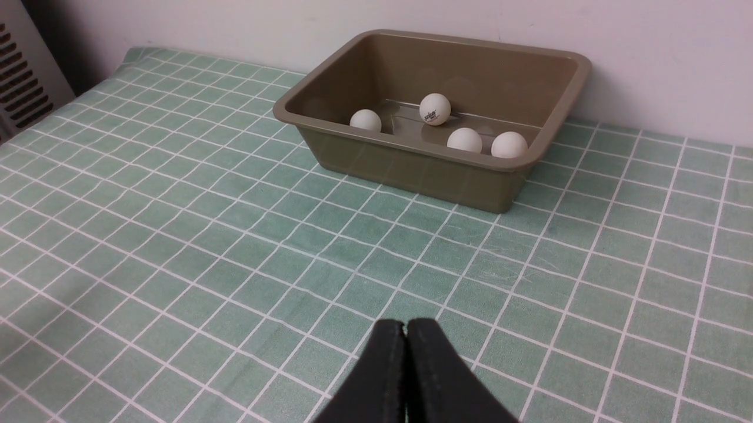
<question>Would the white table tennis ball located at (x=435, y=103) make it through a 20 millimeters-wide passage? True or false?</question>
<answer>false</answer>
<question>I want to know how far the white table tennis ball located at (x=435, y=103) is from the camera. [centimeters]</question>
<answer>60.8 centimeters</answer>
